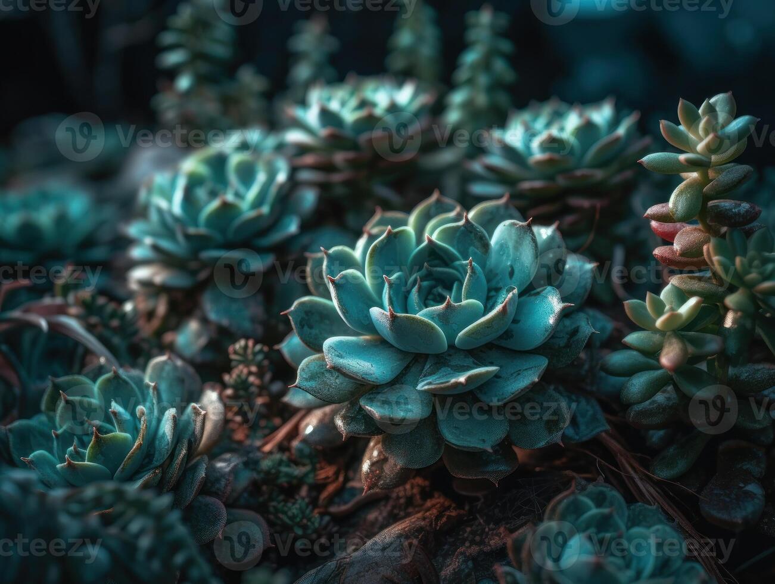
Report the depth value at the tall succulent spike at [700, 180].
Options: 68 centimetres | 117 centimetres | 39 centimetres
39 centimetres
Give the depth of the succulent rosette at [442, 332] relative to the camera.
Options: 27 centimetres | 57 centimetres | 39 centimetres
39 centimetres
is the point at [277, 268] closer than 100 centimetres to the camera
Options: Yes | No
Yes
For the point at [240, 292] and the point at [484, 401], which is farther from the camera?
Options: the point at [484, 401] | the point at [240, 292]
the point at [240, 292]
How much distance separates the camera from the point at [735, 304]?
Options: 173 centimetres | 38 centimetres | 81 centimetres | 368 centimetres
38 centimetres
